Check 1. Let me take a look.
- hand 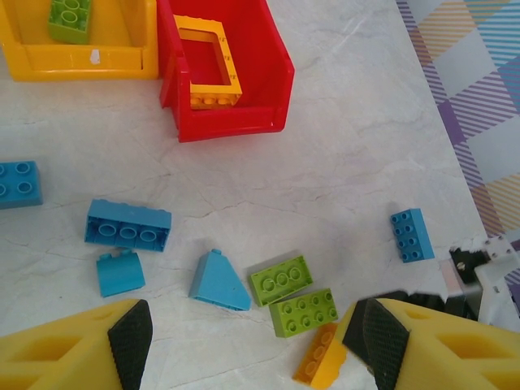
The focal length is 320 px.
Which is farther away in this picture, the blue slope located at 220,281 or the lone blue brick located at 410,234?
the lone blue brick
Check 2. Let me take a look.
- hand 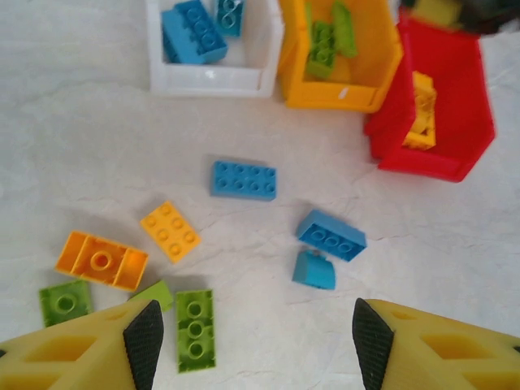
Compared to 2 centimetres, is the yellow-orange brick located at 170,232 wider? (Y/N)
Y
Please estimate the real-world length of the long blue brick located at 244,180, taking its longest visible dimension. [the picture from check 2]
approx. 6.5 centimetres
